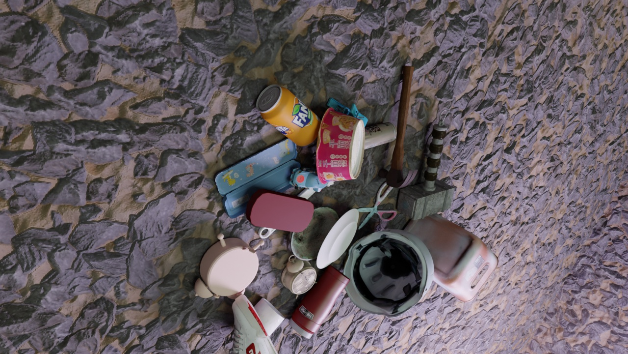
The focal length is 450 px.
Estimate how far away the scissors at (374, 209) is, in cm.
131.7
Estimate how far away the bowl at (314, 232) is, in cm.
117.6
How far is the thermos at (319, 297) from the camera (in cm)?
128.3
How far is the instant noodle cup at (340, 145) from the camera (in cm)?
103.4
